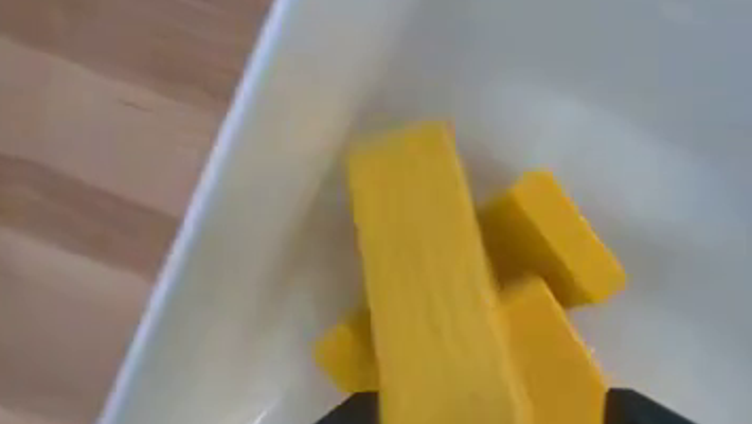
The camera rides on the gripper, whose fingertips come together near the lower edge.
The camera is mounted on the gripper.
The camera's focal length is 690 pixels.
Only counting the approach direction, the yellow bar at <433, 342> is forward of the fingertip plane by 0.013m.
According to the wrist camera, the yellow bar at <433, 342> sits relative to the claw's center line at 0.007m up.
I need to move sideways to line up with the yellow bar at <433, 342>, and the move is 0.011m left.
